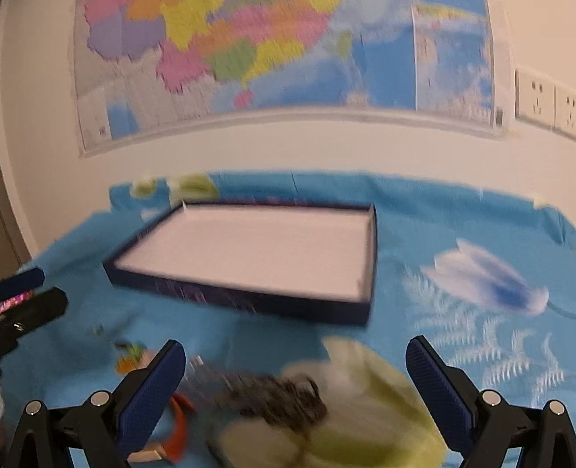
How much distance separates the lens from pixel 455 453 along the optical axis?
0.096 meters

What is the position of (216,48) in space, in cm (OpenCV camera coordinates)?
(-12.4, -32.6, 38.2)

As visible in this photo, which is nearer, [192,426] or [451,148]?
[192,426]

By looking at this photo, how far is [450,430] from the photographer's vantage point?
0.056 m

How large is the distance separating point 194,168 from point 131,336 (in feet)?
1.227

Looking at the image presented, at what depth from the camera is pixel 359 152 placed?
411 mm

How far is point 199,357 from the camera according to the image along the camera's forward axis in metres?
0.187

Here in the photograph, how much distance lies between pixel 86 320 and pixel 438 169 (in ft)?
1.713

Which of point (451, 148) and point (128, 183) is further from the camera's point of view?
point (128, 183)

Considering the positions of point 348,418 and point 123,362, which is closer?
point 348,418

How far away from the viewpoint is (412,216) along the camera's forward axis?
39.4 centimetres

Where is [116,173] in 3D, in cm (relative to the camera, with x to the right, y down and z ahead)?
(-42.0, -16.1, 56.7)

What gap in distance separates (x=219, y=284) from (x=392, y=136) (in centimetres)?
33.6

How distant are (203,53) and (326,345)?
48.8 centimetres

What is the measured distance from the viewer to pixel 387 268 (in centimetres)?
26.8

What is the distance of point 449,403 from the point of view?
61 mm

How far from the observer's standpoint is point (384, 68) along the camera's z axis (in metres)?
0.337

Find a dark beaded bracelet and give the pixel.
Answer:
[279, 396]
